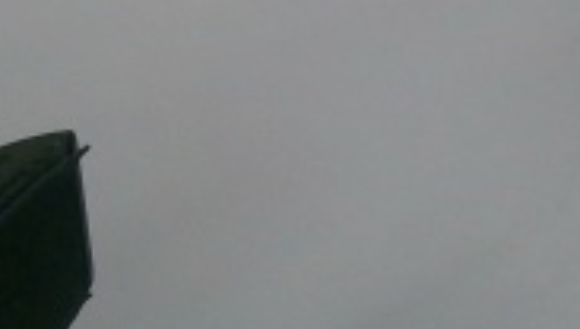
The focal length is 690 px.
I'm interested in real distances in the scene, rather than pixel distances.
distance from the point at (296,55) to the point at (419,166) is roughly 7.6 cm
The photo places the point at (296,55) at a depth of 28.5 cm.
As far as I can tell, the point at (419,166) is 24.2 cm from the camera.
From the lens, the point at (543,264) is about 21.3 cm away.
Ranking the point at (175,33) and the point at (185,292) by depth, the farther comes out as the point at (175,33).
The 3D distance between the point at (185,292) and the point at (461,102) comes to 12.9 cm.
The straight-line distance between the point at (153,175) and the point at (175,33) is 8.2 cm.
In this image, the depth of the point at (153,175) is roughly 23.8 cm.
